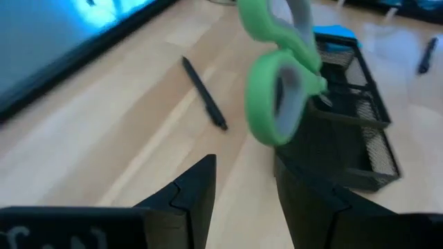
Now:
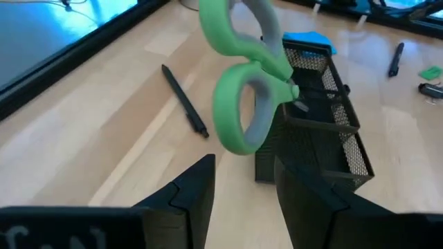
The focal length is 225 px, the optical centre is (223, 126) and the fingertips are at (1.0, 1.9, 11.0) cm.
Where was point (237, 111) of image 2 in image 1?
[270, 99]
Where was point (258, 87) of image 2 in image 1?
[289, 76]
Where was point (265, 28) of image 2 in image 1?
[297, 15]
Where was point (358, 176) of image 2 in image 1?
[383, 174]
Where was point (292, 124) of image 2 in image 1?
[319, 118]
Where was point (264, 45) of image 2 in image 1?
[296, 31]
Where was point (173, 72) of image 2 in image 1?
[193, 64]
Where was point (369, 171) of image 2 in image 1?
[395, 170]
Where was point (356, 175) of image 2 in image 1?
[381, 173]
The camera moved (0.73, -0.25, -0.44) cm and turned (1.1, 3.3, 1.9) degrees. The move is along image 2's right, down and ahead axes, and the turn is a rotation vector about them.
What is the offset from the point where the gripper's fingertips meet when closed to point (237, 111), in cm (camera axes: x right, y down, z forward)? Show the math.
Same point in image 1: (270, 99)
Lens distortion: small
With the camera's turn undone = (270, 99) rotated by (-1.1, -3.3, -1.9) degrees = (256, 102)
Disparity in x = 256 - 237 = 19 px
Pixels from centre = 256 - 223 = 33 px
Depth = (focal length * move right - pixels from centre * move ahead) / disparity = (225 * 0.73 - 33 * (-0.44)) / 19 = (164.25 - (-14.52)) / 19 = 178.77 / 19 = 9.4 cm
Right of the camera = (x - centre x) * depth / focal length = (237 - 223) * 9.4 / 225 = 0.6 cm
Down from the camera = (y - centre y) * depth / focal length = (111 - 126) * 9.4 / 225 = -0.6 cm
From the fingertips = (right, down, depth) - fingertips = (0.6, -0.6, 9.4) - (1.0, 1.9, 11.0) = (-0.4, -2.5, -1.6) cm
Between the fingers? no
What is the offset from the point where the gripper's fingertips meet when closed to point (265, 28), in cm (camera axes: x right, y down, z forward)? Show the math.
Same point in image 1: (297, 15)
Lens distortion: small
With the camera's turn undone = (297, 15) rotated by (-1.1, -3.3, -1.9) degrees = (279, 20)
Disparity in x = 279 - 265 = 14 px
Pixels from centre = 279 - 223 = 56 px
Depth = (focal length * move right - pixels from centre * move ahead) / disparity = (225 * 0.73 - 56 * (-0.44)) / 14 = (164.25 - (-24.64)) / 14 = 188.89 / 14 = 13.5 cm
Right of the camera = (x - centre x) * depth / focal length = (265 - 223) * 13.5 / 225 = 2.5 cm
Down from the camera = (y - centre y) * depth / focal length = (28 - 126) * 13.5 / 225 = -5.9 cm
From the fingertips = (right, down, depth) - fingertips = (2.5, -5.9, 13.5) - (1.0, 1.9, 11.0) = (1.5, -7.8, 2.5) cm
Between the fingers? no
